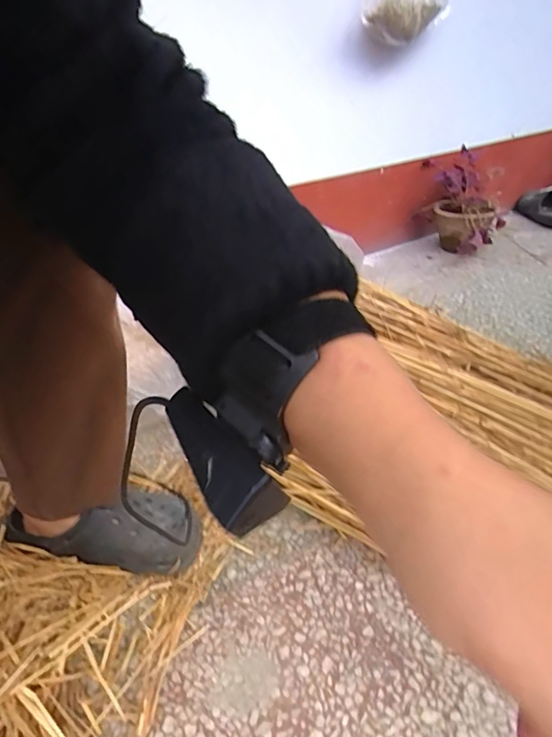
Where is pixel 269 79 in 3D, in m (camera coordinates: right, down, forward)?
(-0.016, -0.768, 1.171)

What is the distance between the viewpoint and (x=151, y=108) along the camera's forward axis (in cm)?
19.0

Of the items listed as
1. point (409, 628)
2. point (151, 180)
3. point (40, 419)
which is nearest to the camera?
point (151, 180)

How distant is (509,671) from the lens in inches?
4.53

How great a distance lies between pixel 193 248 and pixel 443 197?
138.5 cm

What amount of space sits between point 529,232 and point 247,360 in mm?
1744

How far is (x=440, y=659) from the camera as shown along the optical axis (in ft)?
1.509

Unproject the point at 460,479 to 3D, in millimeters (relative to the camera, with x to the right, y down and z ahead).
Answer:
(58, 35, 139)

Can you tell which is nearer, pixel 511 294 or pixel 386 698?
pixel 386 698

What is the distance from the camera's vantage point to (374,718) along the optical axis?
424 mm

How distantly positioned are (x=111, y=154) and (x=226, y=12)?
1.246 metres

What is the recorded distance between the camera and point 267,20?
1.069 metres

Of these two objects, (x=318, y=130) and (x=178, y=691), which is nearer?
(x=178, y=691)

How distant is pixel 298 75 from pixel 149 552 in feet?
3.707

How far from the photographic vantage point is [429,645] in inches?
18.55

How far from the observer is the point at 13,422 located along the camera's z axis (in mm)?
421

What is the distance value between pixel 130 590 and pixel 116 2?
21.70 inches

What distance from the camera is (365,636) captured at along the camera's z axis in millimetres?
485

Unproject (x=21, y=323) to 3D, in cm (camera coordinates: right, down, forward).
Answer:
(-21.6, -3.8, 37.4)

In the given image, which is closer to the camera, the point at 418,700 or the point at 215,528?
the point at 418,700

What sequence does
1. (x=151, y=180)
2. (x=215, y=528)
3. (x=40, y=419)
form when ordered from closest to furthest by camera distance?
(x=151, y=180)
(x=40, y=419)
(x=215, y=528)

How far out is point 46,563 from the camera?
0.534m

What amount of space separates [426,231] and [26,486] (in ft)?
4.302
